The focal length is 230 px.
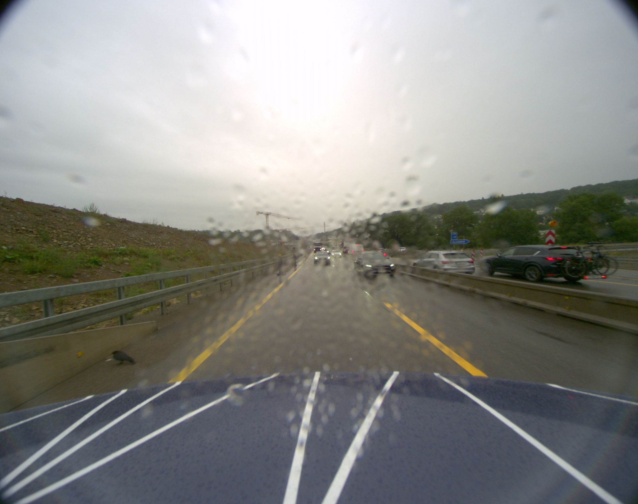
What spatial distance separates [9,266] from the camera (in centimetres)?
762

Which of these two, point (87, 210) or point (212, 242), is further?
point (212, 242)

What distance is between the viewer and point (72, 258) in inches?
325

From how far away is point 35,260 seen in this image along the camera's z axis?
7935mm

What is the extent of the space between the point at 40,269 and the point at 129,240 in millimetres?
7775

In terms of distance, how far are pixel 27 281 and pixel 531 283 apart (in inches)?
712

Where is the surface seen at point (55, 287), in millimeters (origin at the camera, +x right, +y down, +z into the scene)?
(-8432, 1135, 7370)

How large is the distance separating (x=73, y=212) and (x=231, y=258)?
36.8 ft

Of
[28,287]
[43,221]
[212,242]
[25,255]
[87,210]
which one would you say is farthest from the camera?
[212,242]

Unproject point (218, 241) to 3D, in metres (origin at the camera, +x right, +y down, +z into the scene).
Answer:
(-13.93, -1.51, 31.98)

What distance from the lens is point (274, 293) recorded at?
962 centimetres

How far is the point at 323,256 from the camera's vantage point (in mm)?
26605

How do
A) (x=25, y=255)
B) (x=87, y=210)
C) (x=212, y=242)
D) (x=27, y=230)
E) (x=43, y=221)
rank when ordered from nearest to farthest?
(x=25, y=255) → (x=27, y=230) → (x=43, y=221) → (x=87, y=210) → (x=212, y=242)

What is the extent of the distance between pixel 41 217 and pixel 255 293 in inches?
455

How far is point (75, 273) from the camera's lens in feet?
29.1

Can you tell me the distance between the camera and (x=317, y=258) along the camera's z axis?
25508 millimetres

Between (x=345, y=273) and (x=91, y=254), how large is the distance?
13.9 metres

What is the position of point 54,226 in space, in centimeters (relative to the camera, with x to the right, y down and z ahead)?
(-1286, -123, 1123)

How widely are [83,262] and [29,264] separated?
5.38 feet

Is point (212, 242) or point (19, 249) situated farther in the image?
point (212, 242)

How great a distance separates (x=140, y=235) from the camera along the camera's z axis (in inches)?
655

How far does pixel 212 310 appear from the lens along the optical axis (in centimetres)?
697

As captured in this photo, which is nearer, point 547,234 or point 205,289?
point 205,289
